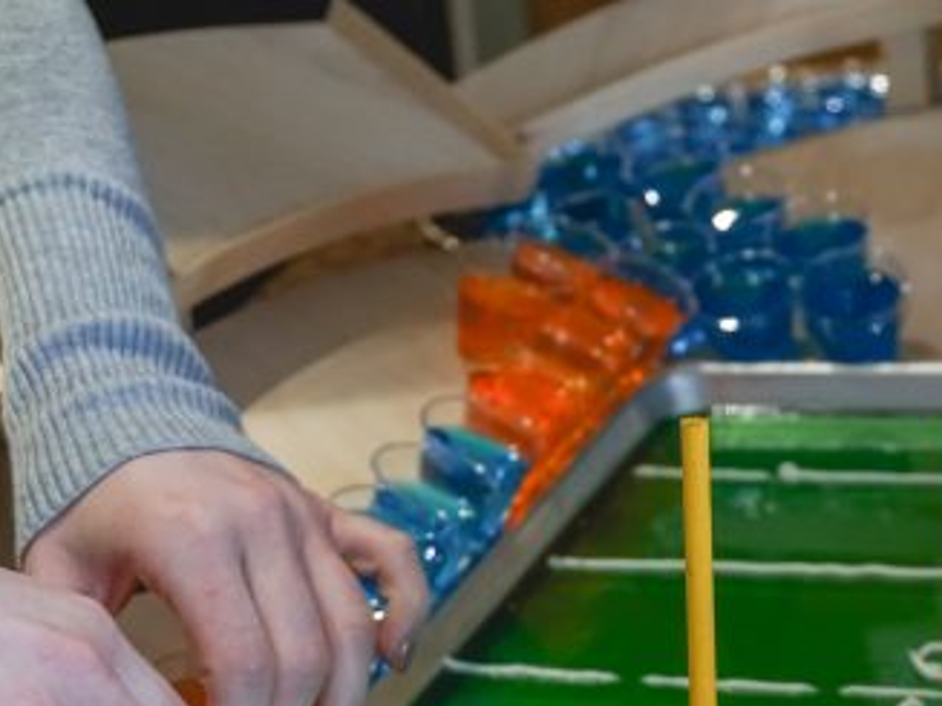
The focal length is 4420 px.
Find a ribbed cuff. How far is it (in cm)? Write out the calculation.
Position in the image: (90, 344)
Edge pixels: (50, 177), (119, 465)
Apparent span = sqrt((119 - 50)**2 + (465 - 177)**2) = 296 px
True span ~ 8.9 cm
Distance = focal length * true span / apparent span = 4420 * 8.9 / 296 = 132.9 cm
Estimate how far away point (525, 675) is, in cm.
145.6
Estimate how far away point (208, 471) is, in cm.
126.6
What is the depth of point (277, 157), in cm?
171.6
